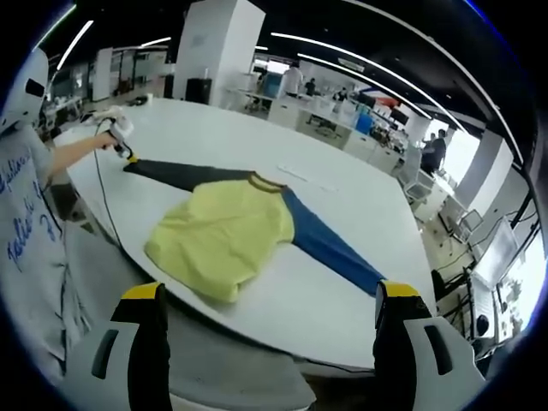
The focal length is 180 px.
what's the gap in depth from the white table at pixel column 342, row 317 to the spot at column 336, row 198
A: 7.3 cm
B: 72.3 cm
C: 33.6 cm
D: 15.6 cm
C
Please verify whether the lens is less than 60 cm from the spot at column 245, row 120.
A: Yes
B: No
B
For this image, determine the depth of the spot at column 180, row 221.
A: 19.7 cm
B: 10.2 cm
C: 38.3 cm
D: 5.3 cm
C
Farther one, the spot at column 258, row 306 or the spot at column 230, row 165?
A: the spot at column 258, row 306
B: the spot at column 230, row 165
B
